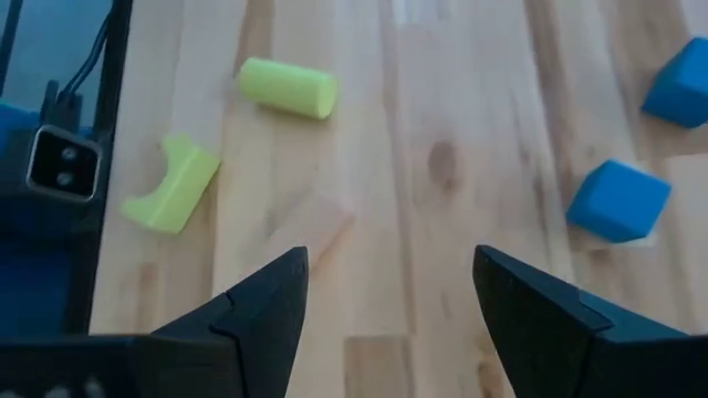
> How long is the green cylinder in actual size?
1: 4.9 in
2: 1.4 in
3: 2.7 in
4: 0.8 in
3: 2.7 in
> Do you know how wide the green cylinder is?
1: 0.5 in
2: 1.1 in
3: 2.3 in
2: 1.1 in
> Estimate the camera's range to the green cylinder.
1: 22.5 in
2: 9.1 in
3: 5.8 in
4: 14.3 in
2: 9.1 in
